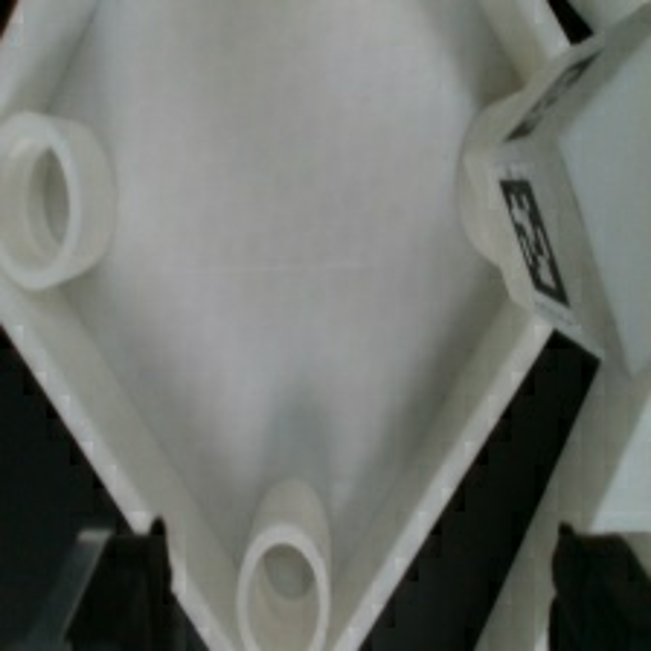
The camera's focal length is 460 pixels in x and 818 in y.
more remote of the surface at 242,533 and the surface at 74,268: The surface at 242,533
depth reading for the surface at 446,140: 17 centimetres
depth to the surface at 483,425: 16 centimetres
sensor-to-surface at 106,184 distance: 17 centimetres
